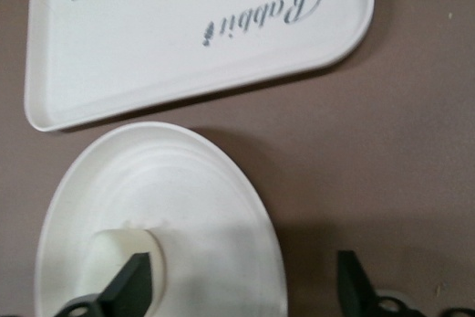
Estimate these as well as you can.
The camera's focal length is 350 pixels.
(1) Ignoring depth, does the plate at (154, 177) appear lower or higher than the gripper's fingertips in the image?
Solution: Higher.
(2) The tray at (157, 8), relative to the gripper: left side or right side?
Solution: Left.
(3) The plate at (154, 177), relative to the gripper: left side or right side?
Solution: Left.
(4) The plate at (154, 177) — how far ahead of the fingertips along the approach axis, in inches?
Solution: 3.2 in.
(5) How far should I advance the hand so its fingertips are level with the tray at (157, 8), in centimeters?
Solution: 11.9 cm.
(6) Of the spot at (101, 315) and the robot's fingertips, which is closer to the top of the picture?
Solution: The robot's fingertips.
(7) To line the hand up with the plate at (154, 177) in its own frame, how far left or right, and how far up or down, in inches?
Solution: 2.6 in to the left, 0.8 in up.
